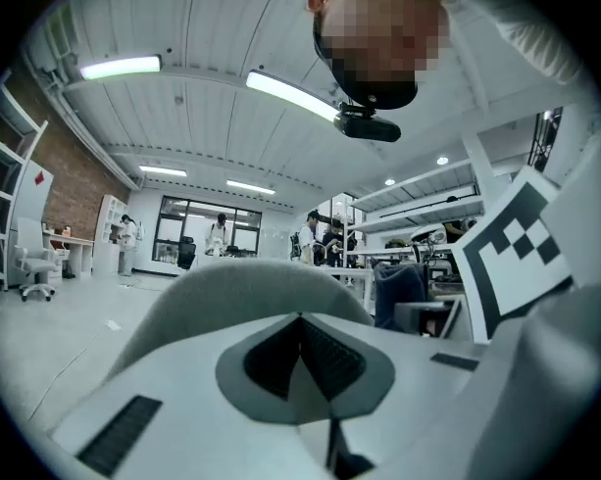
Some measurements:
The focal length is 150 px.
Determine whether pixel (342,174) is located at a distance greater than 200 centimeters from the camera.
yep

What's the distance from my viewpoint to pixel (401,188), in cm? Round it.
around 173 centimeters

how far away is pixel (263,143) from the camera in this shot
(Unit: cm) Round it.
around 242 centimeters

Is pixel (398,204) less than 90 centimeters from the camera?
nope

Let me know whether pixel (184,215) is farther from the camera than 300 centimeters.
yep

Estimate the distance between the camera and pixel (304,137). (Unit: cm) Round it.
around 227 centimeters

Please compute the straight-line distance between pixel (398,204) and pixel (342,174). (Unit: cm) Round it.
around 158 centimeters

